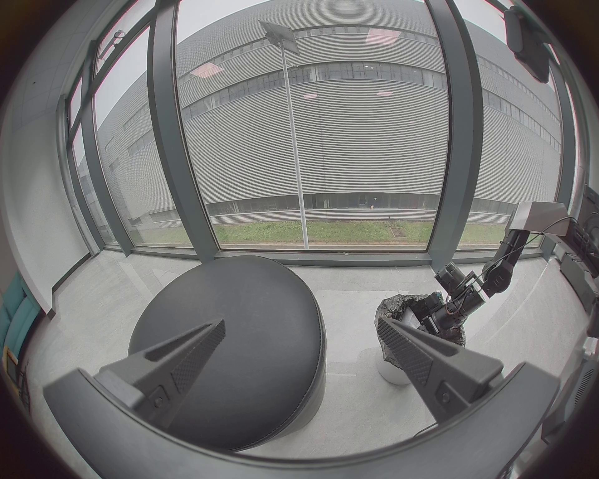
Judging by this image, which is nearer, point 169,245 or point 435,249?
point 435,249

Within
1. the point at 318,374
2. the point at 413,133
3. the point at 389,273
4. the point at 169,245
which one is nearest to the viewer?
the point at 318,374

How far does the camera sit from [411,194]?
0.670 meters

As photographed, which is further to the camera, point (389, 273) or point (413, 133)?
point (389, 273)

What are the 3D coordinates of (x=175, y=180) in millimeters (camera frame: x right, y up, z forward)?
(-598, 291, 629)

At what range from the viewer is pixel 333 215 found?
80.0cm

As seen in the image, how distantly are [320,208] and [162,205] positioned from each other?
1096 mm

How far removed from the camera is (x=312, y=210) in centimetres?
79.9

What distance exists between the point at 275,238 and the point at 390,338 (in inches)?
34.32

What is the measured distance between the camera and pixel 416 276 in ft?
2.290

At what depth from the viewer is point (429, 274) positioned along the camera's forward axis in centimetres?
68.9

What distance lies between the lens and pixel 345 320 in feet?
1.943

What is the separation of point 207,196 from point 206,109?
46.3 cm

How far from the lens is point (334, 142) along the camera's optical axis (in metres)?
0.610

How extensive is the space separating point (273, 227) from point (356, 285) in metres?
0.523

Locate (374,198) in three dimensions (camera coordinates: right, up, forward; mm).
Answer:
(359, 201, 718)

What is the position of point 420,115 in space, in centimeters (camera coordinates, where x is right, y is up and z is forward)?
(51.2, 53.4, 47.6)

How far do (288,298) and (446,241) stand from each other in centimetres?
79.8

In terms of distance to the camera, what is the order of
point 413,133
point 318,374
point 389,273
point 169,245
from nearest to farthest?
point 318,374 → point 413,133 → point 389,273 → point 169,245

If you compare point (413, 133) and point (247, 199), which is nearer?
point (413, 133)

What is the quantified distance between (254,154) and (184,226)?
53.1 cm

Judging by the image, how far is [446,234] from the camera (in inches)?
22.97

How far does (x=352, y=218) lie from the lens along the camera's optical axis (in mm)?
792
